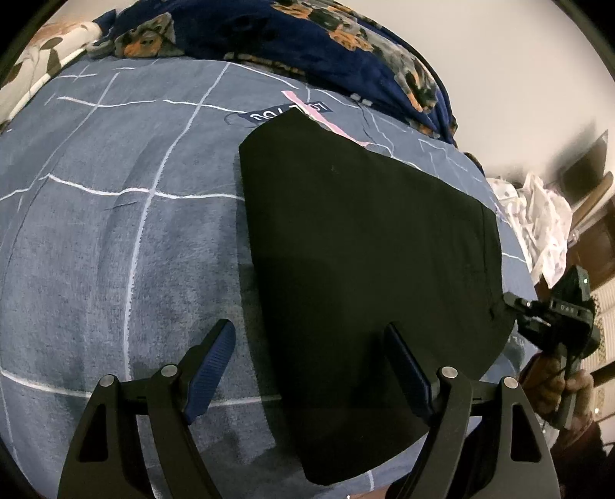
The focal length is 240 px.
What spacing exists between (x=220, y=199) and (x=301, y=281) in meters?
0.078

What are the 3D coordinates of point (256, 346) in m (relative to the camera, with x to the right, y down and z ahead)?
(-0.028, 0.046, 0.117)

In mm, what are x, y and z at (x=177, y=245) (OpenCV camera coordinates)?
(-75, -8, 121)

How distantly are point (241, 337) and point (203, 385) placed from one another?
0.045m

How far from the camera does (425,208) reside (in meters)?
0.202

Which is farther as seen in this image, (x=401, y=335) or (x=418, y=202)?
(x=418, y=202)

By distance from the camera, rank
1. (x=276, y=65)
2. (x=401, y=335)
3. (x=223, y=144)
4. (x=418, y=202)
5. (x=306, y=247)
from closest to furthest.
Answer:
(x=401, y=335)
(x=306, y=247)
(x=223, y=144)
(x=418, y=202)
(x=276, y=65)

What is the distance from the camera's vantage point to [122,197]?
11.3cm

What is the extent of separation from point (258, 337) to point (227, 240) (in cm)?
5.9

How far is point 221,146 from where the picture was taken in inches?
6.56

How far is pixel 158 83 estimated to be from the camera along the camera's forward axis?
0.166 m

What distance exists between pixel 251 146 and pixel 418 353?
17.1 cm

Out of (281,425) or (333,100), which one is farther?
(333,100)

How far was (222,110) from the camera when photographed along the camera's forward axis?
0.188 m

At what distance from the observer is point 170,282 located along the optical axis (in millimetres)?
111

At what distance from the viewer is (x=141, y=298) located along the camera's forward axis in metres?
0.100

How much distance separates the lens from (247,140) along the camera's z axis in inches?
6.52
